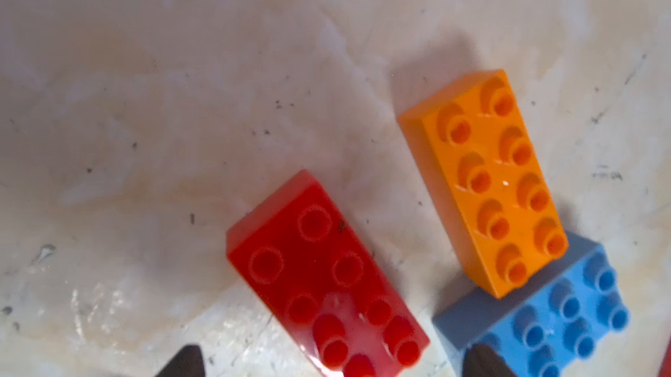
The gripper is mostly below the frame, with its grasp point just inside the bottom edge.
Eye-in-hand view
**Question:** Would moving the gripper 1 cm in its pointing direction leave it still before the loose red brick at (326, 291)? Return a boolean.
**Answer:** True

